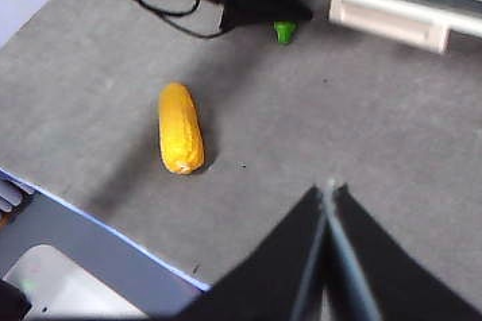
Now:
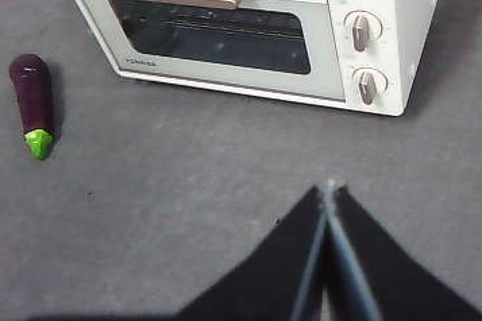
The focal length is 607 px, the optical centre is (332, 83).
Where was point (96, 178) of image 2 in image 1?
[331, 68]
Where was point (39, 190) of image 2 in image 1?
[283, 72]
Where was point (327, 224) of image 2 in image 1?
on the gripper
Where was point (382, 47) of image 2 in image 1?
out of view
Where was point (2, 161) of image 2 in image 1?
[253, 42]
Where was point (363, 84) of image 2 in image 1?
out of view
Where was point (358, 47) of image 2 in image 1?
out of view
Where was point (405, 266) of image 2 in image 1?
on the gripper
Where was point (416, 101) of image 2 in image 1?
out of view
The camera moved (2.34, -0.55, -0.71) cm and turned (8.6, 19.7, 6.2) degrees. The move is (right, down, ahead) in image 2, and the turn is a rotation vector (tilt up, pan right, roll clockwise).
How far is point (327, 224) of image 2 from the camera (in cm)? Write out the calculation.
Match in image 1: it moves with the camera, so can't triangulate
Depth by eye: about 10.9 cm
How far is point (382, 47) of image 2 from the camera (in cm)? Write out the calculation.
Match in image 1: out of view, so can't triangulate
Depth by eye: about 58.6 cm
